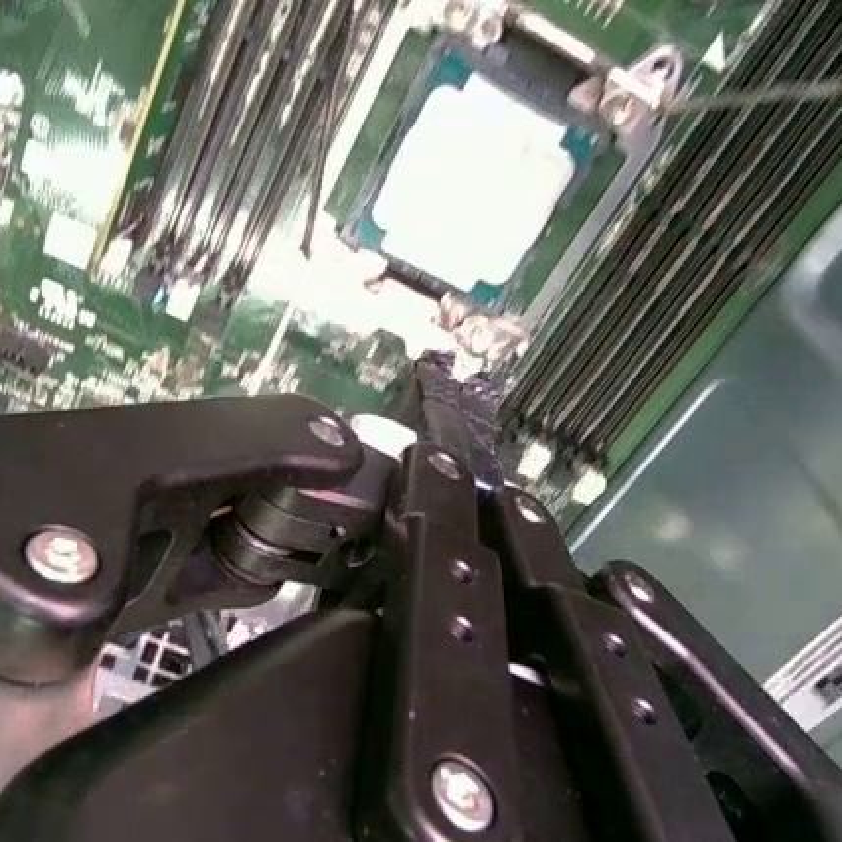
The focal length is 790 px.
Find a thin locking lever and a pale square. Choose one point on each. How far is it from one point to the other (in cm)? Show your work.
Thin locking lever: pixel (813, 89), depth ≈ 19.4 cm
Pale square: pixel (479, 167), depth ≈ 20.3 cm
Offset in the image plane ≈ 8.4 cm
Depth offset = 20.3 − 19.4 = 0.9 cm
Total distance = √(offset in the image plane² + depth offset²) = √(8.4² + 0.9²) = 8.4 cm
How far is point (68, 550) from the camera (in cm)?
7.2
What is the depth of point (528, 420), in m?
0.246
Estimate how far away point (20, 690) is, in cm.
6.9
